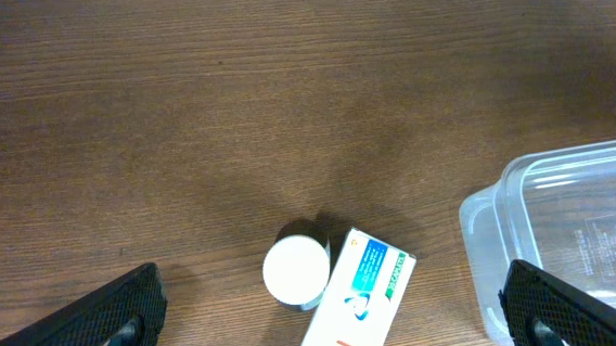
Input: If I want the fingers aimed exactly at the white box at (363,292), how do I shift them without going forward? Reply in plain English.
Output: The alignment correction needed for the white box in the gripper's frame is 2 centimeters right and 11 centimeters down.
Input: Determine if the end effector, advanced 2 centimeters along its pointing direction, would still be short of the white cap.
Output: yes
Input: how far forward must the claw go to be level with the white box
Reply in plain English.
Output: Moving straight along its axis, the tool tip reaches the level of the white box after 10 centimeters.
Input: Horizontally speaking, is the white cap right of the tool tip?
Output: no
